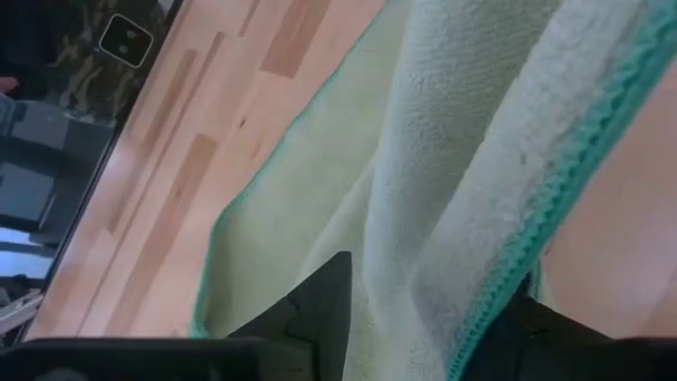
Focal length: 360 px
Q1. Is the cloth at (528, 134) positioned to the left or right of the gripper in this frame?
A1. right

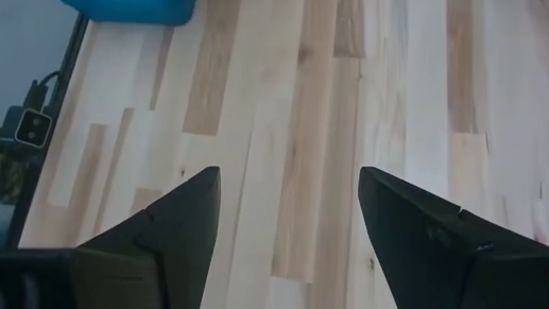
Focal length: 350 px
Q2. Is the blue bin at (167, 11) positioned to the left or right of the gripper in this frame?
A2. left

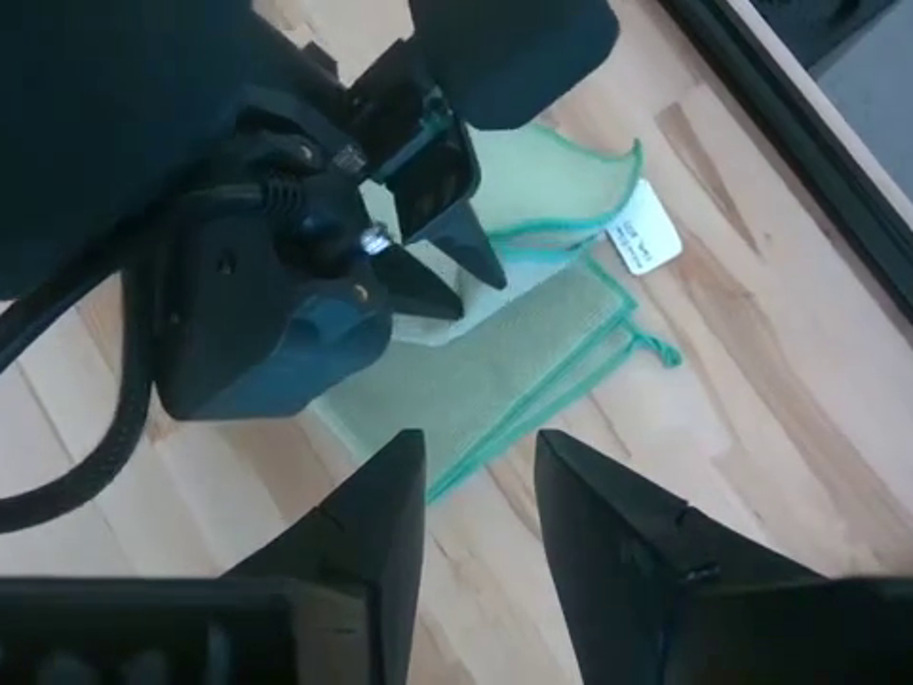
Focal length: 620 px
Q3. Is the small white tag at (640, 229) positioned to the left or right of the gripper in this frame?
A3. right

